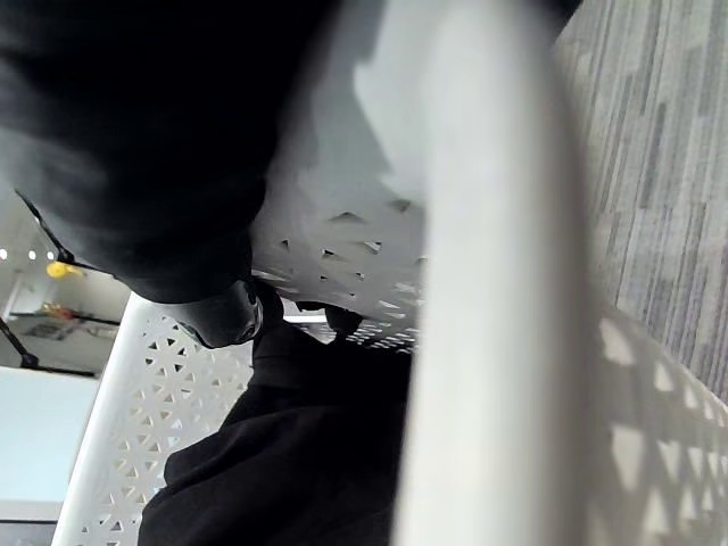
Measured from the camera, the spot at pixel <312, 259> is 3.3 inches away.
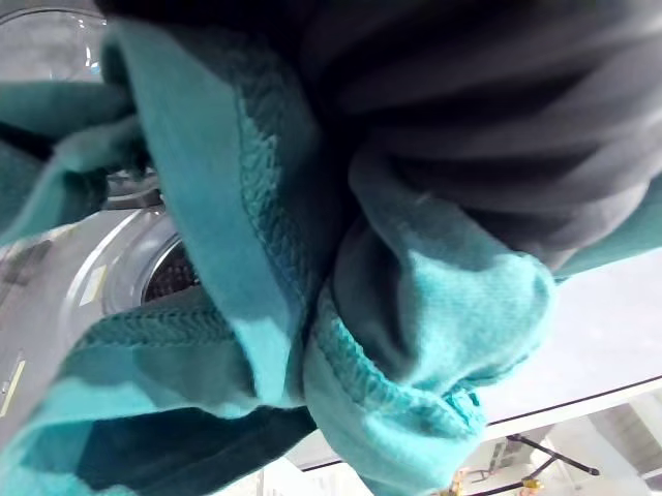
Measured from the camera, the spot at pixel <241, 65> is 2.3 inches away.
